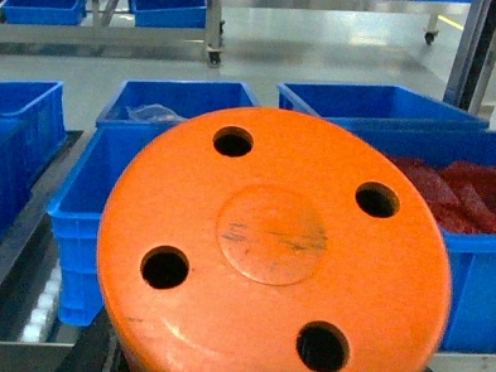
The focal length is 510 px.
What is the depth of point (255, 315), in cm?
6.2
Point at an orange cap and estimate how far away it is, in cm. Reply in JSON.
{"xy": [274, 270], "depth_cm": 6.3}
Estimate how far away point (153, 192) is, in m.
0.067
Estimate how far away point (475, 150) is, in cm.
99.1
